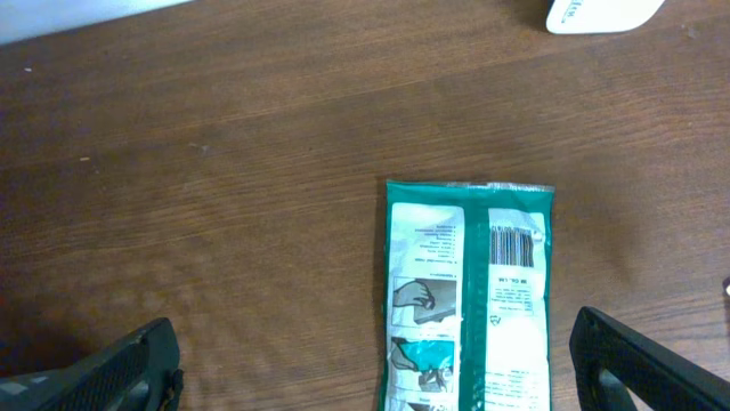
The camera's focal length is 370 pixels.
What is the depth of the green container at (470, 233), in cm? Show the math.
True size ≈ 12.9 cm
Opposite edges: (386, 296), (547, 297)
Apparent size = √((547 - 386)² + (297 - 296)²) = 161 px
Distance from the camera = focal length · true size / apparent size = 370 · 12.9 / 161 = 29.6 cm
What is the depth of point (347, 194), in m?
0.342
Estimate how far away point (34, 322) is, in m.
0.344
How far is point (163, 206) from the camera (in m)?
0.355
